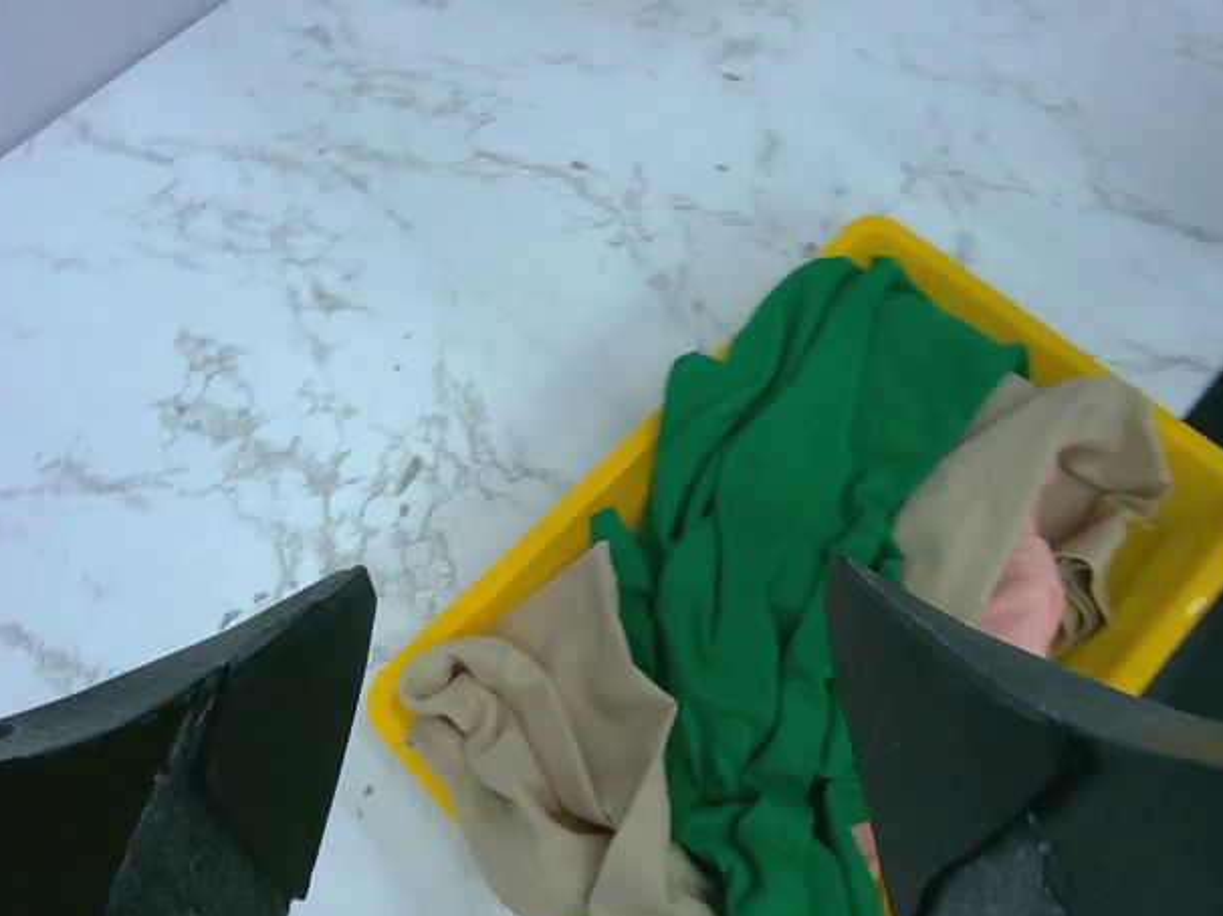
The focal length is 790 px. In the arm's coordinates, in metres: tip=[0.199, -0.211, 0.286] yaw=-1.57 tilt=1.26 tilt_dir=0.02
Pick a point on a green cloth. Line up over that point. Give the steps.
Green cloth: pixel (802, 438)
Going straight down, the gripper lands at: (630, 707)
Error right in the image ~ 0.084 m
Error up in the image ~ 0.123 m
Image right, in the arm's axes = (cos(yaw), sin(yaw)) = (cos(-1.57), sin(-1.57)) = (0.001, -1.000)
Image up, in the arm's axes = (-sin(yaw), cos(yaw)) = (1.000, 0.001)
Move = error right * image right + error up * image up = 0.084 * (0.001, -1.000) + 0.123 * (1.000, 0.001) = (0.123, -0.084) m
Goal = tip + move = (0.199, -0.211) + (0.123, -0.084) = (0.322, -0.295) m
Length of the move = sqrt(0.123**2 + (-0.084)**2) = 0.149 m
Already lined up (within 0.02 m)? 0.149 >= 0.02, so no
